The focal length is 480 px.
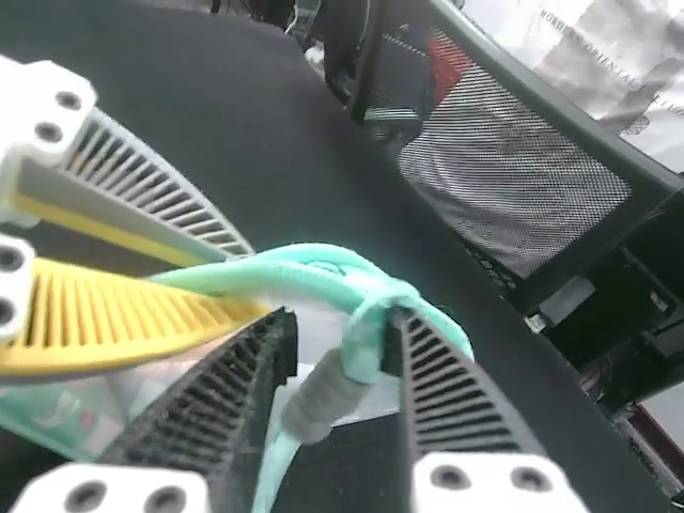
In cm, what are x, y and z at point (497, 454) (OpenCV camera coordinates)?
(2.5, 3.4, 8.4)

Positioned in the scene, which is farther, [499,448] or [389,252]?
[389,252]

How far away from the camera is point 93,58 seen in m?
0.45

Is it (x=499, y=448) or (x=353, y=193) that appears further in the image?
(x=353, y=193)

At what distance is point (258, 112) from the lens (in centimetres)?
51.8

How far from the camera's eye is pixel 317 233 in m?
0.45

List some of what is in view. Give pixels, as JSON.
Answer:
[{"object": "knotted mint-green pull cord", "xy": [359, 332]}, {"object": "short grey sleeve", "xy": [316, 402]}]

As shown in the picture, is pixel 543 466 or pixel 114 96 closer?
pixel 543 466

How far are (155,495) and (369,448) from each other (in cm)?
28.6

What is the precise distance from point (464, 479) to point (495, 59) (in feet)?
1.76

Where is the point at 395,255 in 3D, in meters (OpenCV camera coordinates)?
(0.043, -0.001, 0.477)

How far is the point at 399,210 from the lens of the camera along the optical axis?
0.53 metres

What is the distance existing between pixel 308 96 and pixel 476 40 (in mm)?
202

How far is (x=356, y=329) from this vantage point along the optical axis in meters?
0.14

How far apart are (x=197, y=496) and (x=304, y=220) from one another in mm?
381

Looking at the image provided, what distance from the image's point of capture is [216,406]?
0.10m

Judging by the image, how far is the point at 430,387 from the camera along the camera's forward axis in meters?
0.10

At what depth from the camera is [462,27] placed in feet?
1.83
